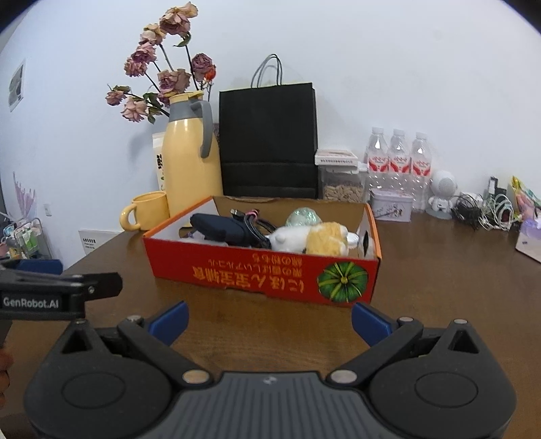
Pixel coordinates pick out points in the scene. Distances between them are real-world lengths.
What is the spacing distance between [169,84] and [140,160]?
436 millimetres

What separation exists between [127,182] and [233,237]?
0.77 meters

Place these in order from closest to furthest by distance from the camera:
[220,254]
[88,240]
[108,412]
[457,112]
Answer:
[108,412] → [220,254] → [457,112] → [88,240]

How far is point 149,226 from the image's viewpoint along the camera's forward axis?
0.57m

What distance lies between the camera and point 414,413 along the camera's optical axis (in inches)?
1.50

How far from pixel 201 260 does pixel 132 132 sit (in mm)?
775

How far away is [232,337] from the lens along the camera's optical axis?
260mm

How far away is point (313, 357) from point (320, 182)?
47.8cm

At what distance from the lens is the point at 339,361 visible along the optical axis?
22.1 cm

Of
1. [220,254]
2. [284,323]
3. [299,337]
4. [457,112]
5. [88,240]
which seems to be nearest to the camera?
[299,337]

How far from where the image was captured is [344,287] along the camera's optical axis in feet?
0.92

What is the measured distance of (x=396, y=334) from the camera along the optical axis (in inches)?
2.97

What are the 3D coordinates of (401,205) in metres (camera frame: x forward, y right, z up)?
(0.546, 0.314, 0.092)

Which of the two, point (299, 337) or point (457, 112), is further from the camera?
point (457, 112)

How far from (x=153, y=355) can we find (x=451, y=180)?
739 millimetres

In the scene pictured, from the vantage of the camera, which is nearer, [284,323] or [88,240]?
[284,323]

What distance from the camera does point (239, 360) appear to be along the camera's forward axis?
9.05 inches

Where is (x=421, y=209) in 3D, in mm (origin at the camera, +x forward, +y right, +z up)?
(625, 432, 97)

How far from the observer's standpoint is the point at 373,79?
543 mm

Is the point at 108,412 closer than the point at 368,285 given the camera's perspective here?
Yes

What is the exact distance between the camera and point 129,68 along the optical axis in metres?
0.48

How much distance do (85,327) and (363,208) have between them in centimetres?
46.7

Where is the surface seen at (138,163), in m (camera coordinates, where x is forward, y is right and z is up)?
(0.836, -0.507, 0.306)
